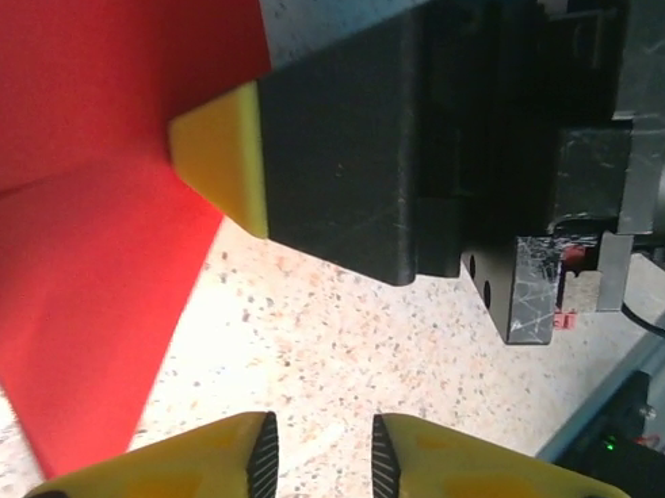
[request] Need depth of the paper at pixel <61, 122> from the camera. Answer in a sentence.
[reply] In this image, the depth of the paper at pixel <61, 122> is roughly 12.2cm.
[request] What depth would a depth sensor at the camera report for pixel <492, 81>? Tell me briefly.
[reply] Looking through the camera, pixel <492, 81> is about 11.1cm away.
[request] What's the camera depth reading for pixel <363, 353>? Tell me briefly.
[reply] From the lens, pixel <363, 353> is about 21.3cm away.
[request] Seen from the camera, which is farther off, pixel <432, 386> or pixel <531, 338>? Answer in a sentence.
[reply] Given pixel <432, 386> and pixel <531, 338>, the farther one from the lens is pixel <432, 386>.
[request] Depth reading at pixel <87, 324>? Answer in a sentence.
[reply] From where the picture was taken, pixel <87, 324> is about 13.6cm away.
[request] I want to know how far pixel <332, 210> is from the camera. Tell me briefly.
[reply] The camera's distance to pixel <332, 210> comes out to 11.6cm.
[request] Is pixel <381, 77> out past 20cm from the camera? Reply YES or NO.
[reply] NO.
